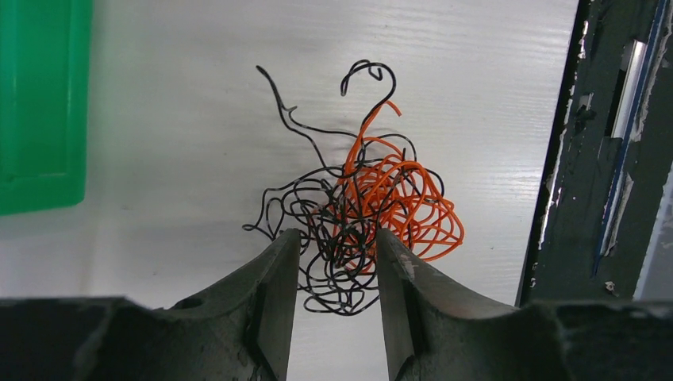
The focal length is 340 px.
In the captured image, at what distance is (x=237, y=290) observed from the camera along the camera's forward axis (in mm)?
82

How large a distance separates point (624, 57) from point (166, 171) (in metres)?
0.323

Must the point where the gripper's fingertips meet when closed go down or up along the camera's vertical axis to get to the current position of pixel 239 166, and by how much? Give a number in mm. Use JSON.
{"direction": "up", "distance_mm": 33}

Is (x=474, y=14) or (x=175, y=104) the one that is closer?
(x=175, y=104)

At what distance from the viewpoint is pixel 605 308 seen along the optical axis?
1.30 inches

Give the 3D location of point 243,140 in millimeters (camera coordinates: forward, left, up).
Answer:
(199, 57, 29)

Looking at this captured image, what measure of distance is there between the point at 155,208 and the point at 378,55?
0.158 m

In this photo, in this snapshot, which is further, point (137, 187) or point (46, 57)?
point (137, 187)

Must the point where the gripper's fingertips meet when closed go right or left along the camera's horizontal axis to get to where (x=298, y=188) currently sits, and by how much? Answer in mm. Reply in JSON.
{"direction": "left", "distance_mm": 25}

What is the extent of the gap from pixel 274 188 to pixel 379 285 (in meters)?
0.105

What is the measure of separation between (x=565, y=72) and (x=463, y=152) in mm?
94

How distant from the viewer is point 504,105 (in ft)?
0.772

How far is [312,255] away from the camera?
228mm

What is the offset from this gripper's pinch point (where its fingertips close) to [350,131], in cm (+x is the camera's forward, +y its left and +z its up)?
(6.4, -0.7, 5.6)

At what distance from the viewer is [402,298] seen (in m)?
0.082

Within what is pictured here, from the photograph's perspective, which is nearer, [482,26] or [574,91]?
[482,26]

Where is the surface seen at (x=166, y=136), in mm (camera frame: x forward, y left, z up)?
(188, 97, 31)

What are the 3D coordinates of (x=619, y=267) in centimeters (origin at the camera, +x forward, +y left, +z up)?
(29.6, -24.2, -6.7)

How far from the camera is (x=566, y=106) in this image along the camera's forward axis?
0.814ft

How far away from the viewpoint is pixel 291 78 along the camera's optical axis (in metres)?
0.197

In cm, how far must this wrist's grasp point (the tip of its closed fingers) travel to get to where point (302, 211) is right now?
7.2

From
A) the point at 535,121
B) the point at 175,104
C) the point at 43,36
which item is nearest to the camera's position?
the point at 43,36

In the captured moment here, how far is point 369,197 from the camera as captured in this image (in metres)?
0.193

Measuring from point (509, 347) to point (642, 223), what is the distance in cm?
34.6

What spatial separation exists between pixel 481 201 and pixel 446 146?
0.052m

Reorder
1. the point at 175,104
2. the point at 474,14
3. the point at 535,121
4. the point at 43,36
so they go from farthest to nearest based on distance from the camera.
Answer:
the point at 535,121, the point at 474,14, the point at 175,104, the point at 43,36

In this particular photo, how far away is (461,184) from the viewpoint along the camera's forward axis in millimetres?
243
